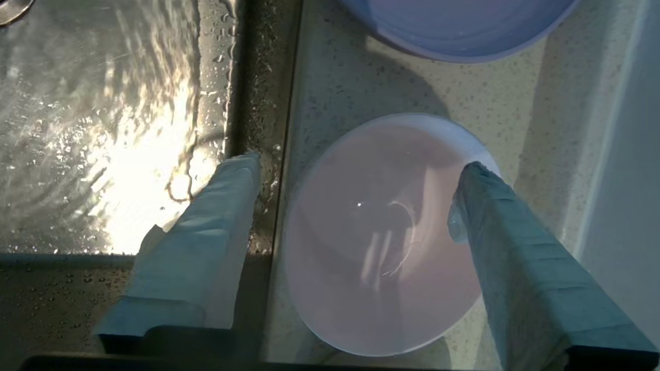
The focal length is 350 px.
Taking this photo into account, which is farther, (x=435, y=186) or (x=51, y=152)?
(x=51, y=152)

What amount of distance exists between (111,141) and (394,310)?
0.32 m

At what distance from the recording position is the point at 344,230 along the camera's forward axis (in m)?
0.21

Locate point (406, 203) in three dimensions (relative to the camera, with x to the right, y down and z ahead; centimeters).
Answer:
(4.7, 1.1, 21.7)

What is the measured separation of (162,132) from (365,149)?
0.27 m

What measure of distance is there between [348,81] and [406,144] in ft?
0.16

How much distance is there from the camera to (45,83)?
32.9 centimetres

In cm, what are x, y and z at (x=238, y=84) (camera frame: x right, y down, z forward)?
(-10.0, -11.0, 38.2)

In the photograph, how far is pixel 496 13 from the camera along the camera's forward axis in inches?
7.89

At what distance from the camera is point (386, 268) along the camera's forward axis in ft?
0.72

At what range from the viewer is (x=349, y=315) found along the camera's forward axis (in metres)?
0.20

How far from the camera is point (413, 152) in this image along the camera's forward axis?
0.20m

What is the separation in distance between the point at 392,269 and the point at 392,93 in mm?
108

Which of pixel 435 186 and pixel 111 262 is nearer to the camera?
pixel 435 186

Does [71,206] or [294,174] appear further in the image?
[71,206]

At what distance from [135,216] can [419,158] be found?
1.022ft

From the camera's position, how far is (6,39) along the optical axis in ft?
1.03

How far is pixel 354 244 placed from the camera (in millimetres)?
213

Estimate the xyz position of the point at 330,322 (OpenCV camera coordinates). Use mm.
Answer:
(0, 75, 189)

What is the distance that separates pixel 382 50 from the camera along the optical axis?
0.20 m

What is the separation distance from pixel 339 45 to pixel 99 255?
1.094 ft
